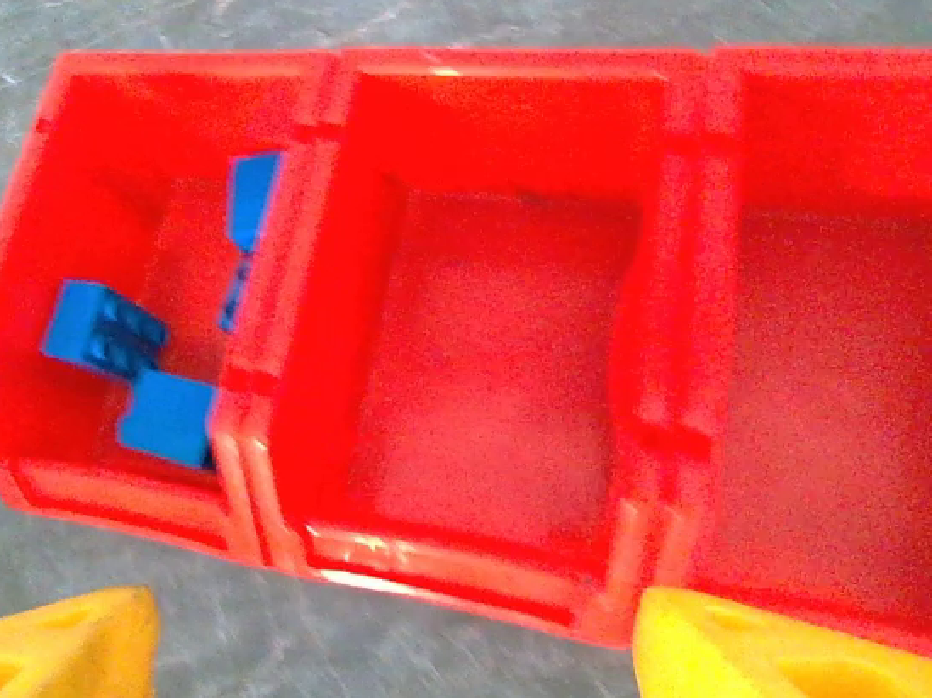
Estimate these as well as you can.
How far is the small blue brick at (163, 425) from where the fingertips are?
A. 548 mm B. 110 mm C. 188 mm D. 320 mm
C
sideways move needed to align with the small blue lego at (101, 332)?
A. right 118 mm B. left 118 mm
B
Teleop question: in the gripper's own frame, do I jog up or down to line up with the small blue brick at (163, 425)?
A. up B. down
B
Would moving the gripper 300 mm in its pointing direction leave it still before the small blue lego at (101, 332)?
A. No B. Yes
A
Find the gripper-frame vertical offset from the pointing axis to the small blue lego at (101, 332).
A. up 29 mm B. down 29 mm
B
